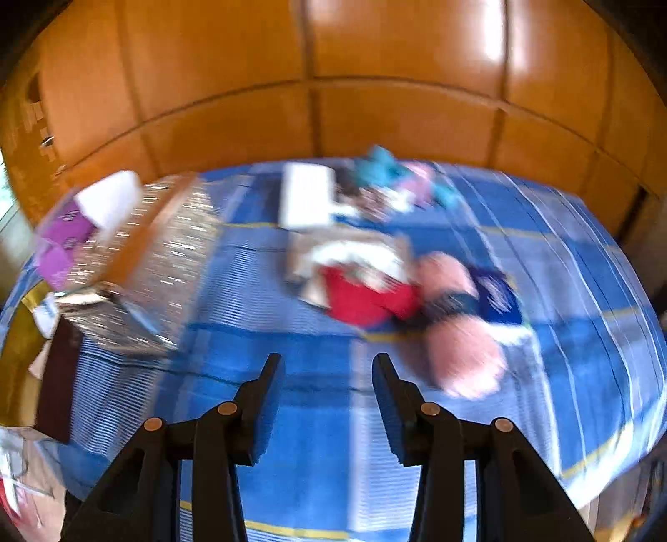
Could you work out the distance between the blue plaid bed at pixel <292, 450> and the spot at pixel <348, 484>? I need it in cm.
Answer:
4.5cm or so.
Please tell me the depth of the blue plaid bed at pixel <292, 450> as seen from the camera. I need it in cm.
Answer:
Close to 15.0cm.
how far away is the spot at pixel <348, 484> from the camera in this shot
I need it in cm.
Answer:
The camera is 13.4cm from the spot at pixel <348, 484>.
In this picture, how far from the camera is the spot at pixel <306, 189>? I need it in cm.
Answer:
Around 29.6cm.
